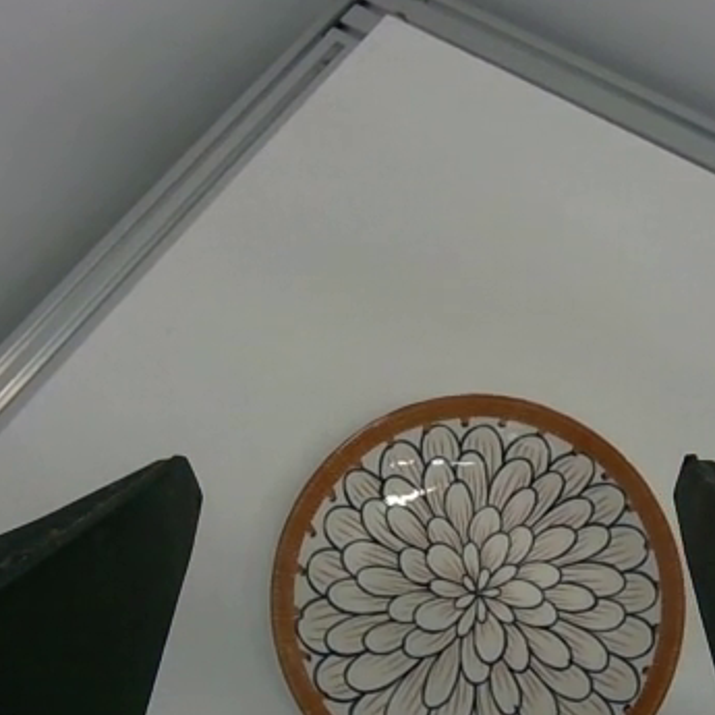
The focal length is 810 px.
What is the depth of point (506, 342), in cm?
49.7
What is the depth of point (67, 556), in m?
0.102
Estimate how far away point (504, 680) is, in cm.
40.9
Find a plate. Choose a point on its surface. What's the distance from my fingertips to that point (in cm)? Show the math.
Where the fingertips would meet: pixel (431, 481), depth ≈ 14.9 cm
Plate: pixel (481, 591), depth ≈ 42.7 cm
Ahead = object depth - fingertip depth = 42.7 - 14.9 = 27.8 cm
Right of the fingertips ≈ 1.4 cm
Down from the fingertips ≈ 9.2 cm
Distance = √(ahead² + right² + down²) = √(27.8² + 1.4² + 9.2²) = 29.3 cm
